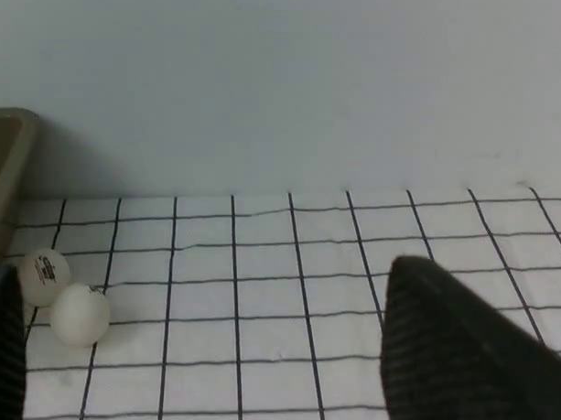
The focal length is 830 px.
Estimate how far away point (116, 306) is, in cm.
58.6
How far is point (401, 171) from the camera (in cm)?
66.2
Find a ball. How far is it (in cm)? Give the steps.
Position in the image: (80, 311)
Opposite edges: (66, 343), (94, 290)
Span in pixels = sqrt((94 - 66)^2 + (343 - 290)^2) = 60 px
Physical span ≈ 3.8 cm
Distance = focal length * physical span / span in pixels = 830 * 3.8 / 60 = 52.6 cm
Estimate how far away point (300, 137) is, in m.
0.66
